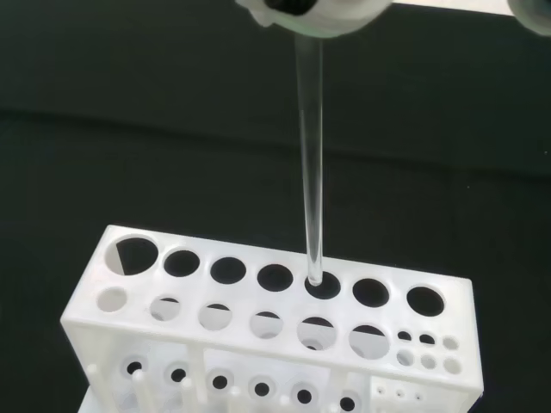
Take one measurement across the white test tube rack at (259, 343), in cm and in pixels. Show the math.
True size ≈ 22.9 cm
Edges: (61, 319), (475, 319)
Apparent size = 475 - 61 = 414 px
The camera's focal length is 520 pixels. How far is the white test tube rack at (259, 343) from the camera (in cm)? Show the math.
Depth = focal length × true size / apparent size = 520 × 22.9 / 414 = 28.8 cm
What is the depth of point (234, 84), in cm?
59.4
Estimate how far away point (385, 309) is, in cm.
30.0
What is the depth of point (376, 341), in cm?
37.3
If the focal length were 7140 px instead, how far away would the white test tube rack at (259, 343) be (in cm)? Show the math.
Depth = focal length × true size / apparent size = 7140 × 22.9 / 414 = 394.9 cm
